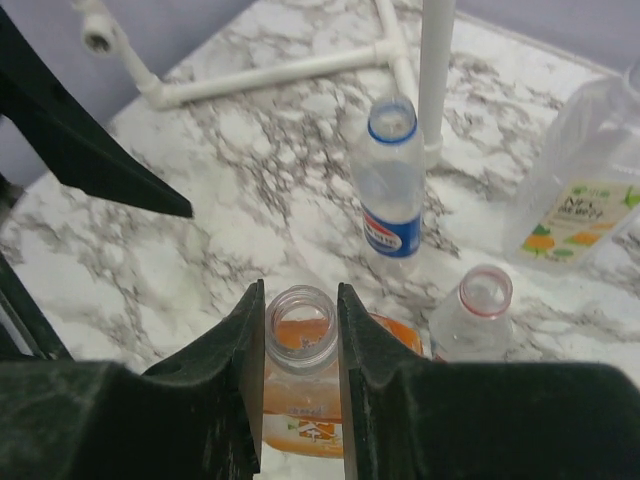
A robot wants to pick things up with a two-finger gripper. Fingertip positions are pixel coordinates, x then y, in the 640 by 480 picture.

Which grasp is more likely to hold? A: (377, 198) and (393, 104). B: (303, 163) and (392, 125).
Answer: A

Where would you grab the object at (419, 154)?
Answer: [[345, 174], [439, 135]]

